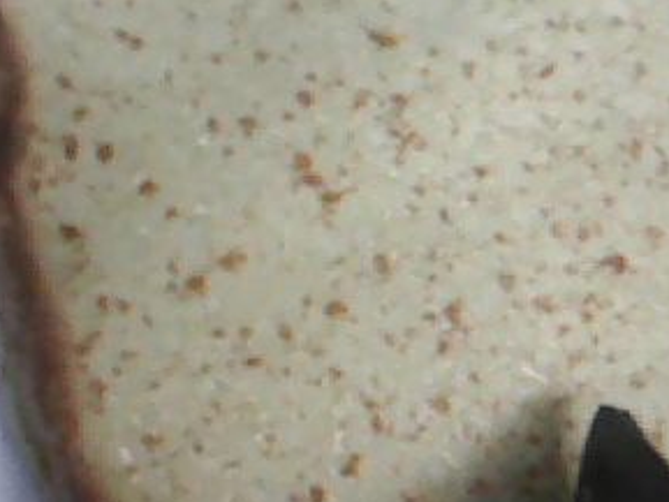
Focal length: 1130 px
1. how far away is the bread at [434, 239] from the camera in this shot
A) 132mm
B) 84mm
A) 132mm
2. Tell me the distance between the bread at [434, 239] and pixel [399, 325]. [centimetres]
1.1cm
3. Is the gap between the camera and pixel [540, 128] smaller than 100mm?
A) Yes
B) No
B) No
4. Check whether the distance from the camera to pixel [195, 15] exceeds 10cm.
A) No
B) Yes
B) Yes
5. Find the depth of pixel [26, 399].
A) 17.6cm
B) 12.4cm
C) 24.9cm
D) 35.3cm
B) 12.4cm
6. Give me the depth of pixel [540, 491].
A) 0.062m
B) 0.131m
B) 0.131m
